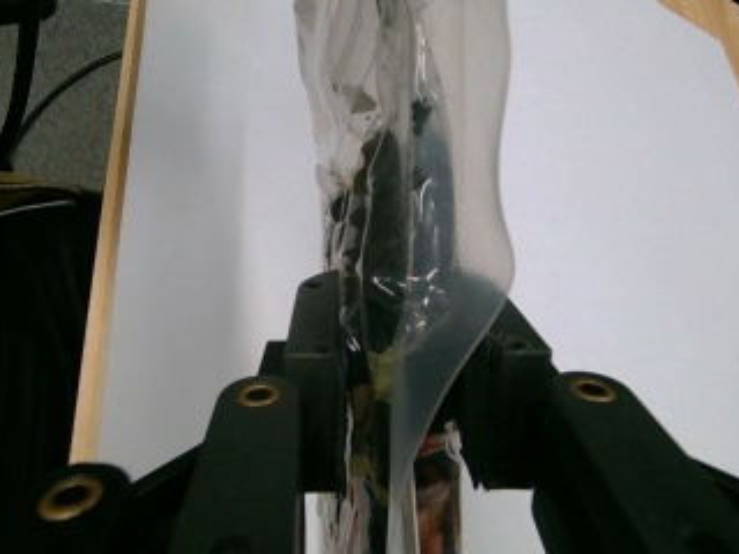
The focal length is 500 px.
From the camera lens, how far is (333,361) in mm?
80

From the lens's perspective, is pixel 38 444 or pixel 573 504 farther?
pixel 38 444

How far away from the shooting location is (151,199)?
30.2 centimetres

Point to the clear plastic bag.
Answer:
[416,174]

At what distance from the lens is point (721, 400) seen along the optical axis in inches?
13.38

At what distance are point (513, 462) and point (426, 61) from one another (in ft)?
0.216

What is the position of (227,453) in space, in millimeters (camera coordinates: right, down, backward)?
(-17, 22, -61)

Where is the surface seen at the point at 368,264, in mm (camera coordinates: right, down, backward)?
(0, -2, -83)

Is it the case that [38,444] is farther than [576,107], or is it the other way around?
[576,107]

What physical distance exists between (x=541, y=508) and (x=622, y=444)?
0.071ft

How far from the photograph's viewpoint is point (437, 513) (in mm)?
87

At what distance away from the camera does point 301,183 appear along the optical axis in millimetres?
327

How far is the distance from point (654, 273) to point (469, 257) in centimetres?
34.2

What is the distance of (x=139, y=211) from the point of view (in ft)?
0.978

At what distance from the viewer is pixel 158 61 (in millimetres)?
337

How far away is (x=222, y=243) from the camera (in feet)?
0.991

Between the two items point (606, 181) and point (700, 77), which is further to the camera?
point (700, 77)

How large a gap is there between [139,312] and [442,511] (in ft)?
0.781
